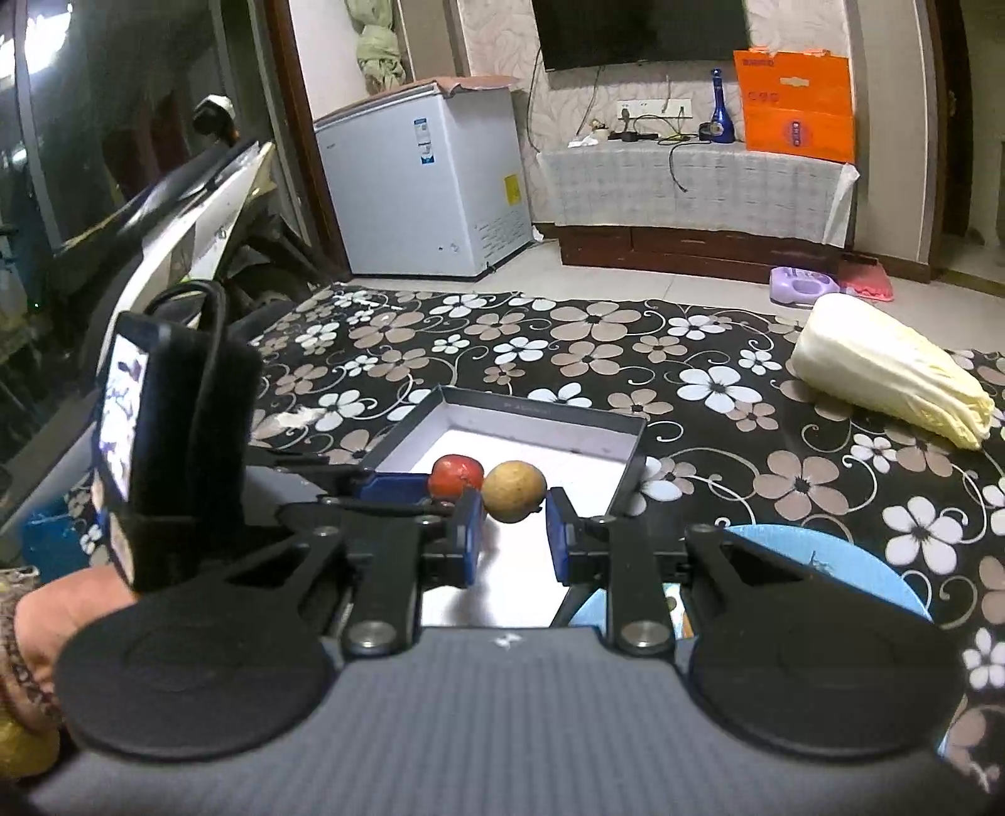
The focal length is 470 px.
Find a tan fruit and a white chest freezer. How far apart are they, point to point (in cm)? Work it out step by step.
Tan fruit: at (514, 488), depth ≈ 14.1 cm
White chest freezer: at (424, 171), depth ≈ 174.3 cm
Gap in the image plane ≈ 97.3 cm
Depth gap = 174.3 − 14.1 = 160.2 cm
Straight-line distance = √(gap in the image plane² + depth gap²) = √(97.3² + 160.2²) = 187.4 cm
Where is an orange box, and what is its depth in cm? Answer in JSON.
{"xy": [797, 97], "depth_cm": 108.6}
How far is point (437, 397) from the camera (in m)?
0.374
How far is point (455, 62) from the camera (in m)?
1.929
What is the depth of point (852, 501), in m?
0.248
